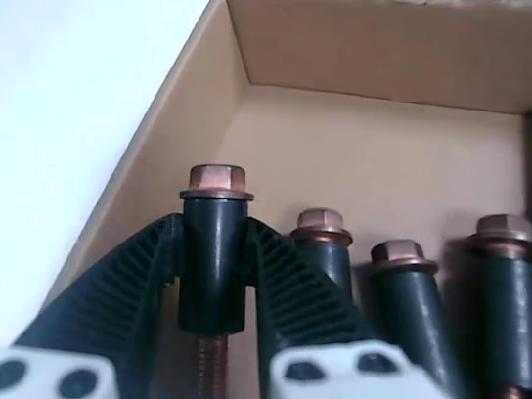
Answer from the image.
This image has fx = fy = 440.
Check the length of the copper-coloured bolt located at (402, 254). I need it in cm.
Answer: 1.6 cm or so.
